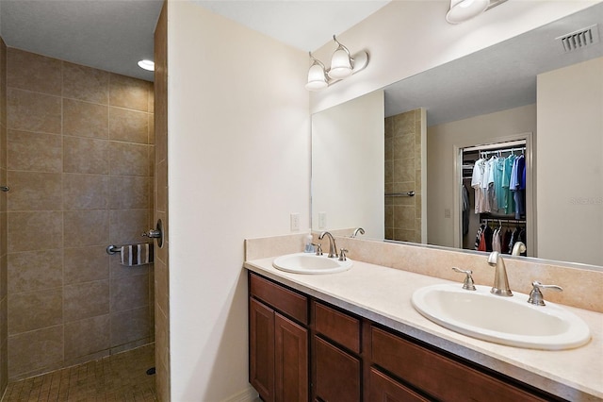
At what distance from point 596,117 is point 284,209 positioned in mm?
1578

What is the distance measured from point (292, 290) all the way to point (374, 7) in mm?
1659

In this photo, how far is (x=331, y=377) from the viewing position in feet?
4.02

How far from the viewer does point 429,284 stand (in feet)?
4.29

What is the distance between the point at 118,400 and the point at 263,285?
4.13 ft

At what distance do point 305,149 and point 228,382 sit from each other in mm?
1608

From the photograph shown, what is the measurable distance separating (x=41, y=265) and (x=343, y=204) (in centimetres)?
225

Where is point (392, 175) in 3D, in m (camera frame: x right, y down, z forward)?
(0.54, -0.15, 1.71)

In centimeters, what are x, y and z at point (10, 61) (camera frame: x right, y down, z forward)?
(-204, -97, 200)

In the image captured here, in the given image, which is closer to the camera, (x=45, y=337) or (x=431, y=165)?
(x=431, y=165)

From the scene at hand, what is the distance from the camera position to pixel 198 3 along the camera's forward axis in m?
1.61

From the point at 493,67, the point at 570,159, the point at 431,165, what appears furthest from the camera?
the point at 431,165

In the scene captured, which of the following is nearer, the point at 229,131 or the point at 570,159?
the point at 570,159

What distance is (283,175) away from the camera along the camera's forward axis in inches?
78.9

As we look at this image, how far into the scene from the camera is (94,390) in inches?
76.6

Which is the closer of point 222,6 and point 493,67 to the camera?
point 493,67

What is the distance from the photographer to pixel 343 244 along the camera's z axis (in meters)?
1.93

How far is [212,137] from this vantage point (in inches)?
66.6

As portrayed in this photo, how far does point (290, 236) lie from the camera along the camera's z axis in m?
2.03

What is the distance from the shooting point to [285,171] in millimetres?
2014

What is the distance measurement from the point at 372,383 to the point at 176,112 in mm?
1581

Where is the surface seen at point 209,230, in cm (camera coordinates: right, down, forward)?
(-54, 17, 168)

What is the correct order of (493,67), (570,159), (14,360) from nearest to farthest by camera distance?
(570,159) → (493,67) → (14,360)
